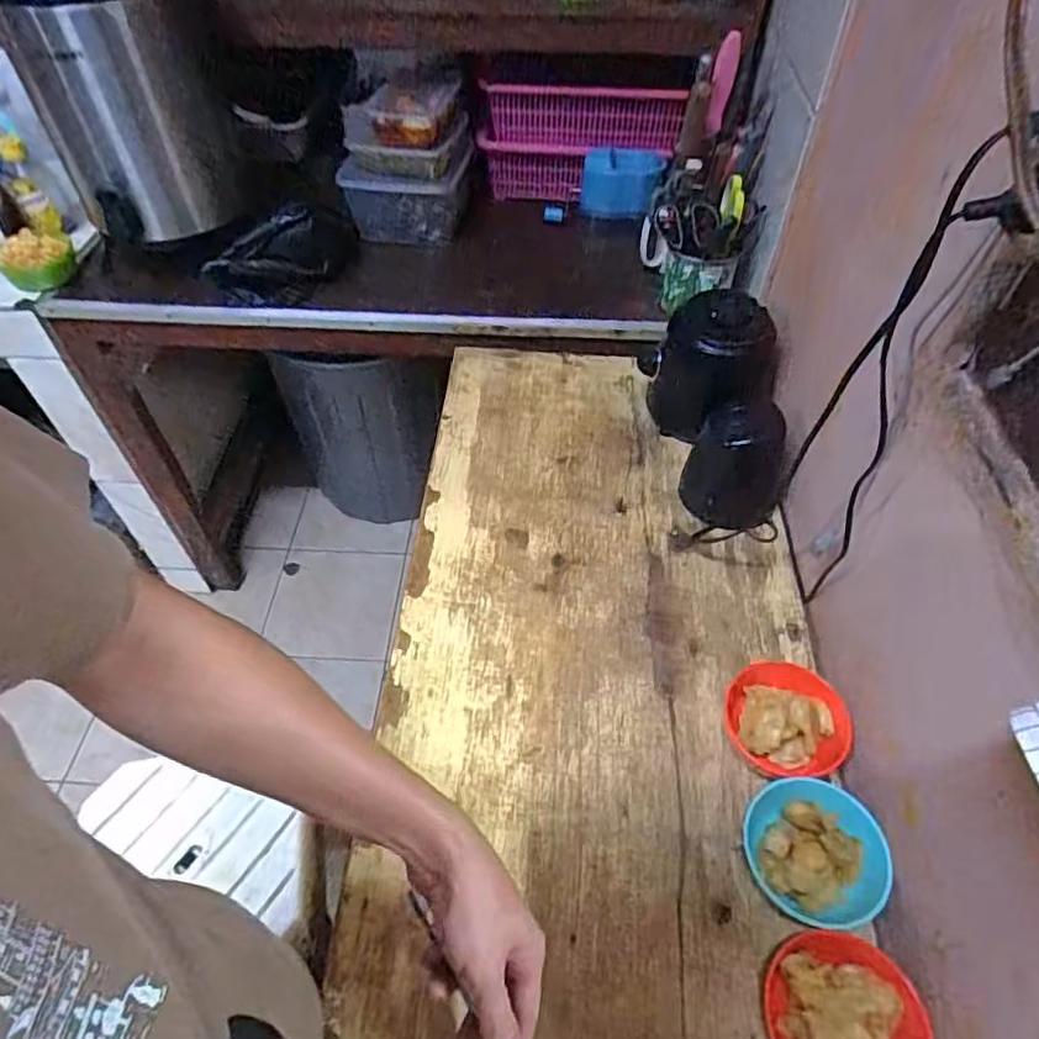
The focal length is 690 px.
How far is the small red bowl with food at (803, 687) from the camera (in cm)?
64.6
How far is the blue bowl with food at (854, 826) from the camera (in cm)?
57.5
